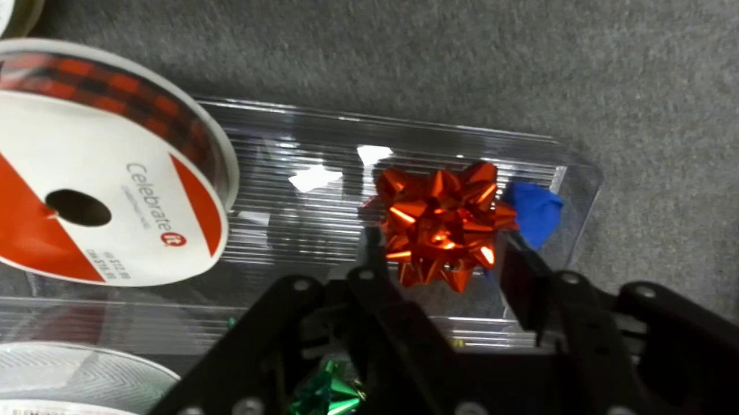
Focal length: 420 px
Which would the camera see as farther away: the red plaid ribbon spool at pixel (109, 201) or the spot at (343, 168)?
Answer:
the spot at (343, 168)
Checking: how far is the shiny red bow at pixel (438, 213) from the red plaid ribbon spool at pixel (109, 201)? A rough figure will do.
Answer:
12 centimeters
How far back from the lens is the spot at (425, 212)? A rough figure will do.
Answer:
17 centimeters
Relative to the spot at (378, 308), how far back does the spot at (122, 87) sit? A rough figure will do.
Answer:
2 centimeters
